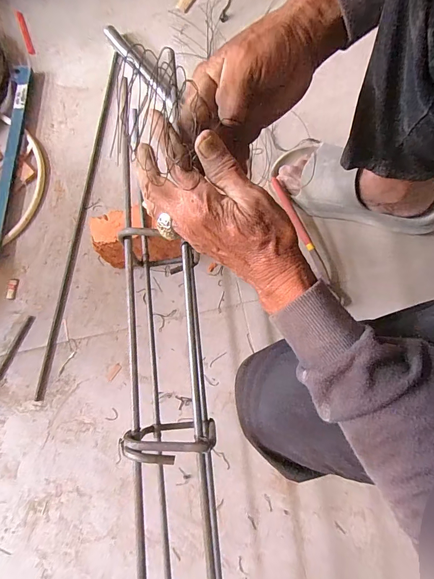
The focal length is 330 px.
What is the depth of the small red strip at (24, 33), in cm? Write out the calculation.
Endpoints: (18, 10), (32, 55)
Actual size ≈ 9.2 cm
Size in the image = √((32 − 18)² + (55 − 10)²) = 47 px
Distance from the camera = focal length × actual size / size in the image = 330 × 9.2 / 47 = 64.6 cm
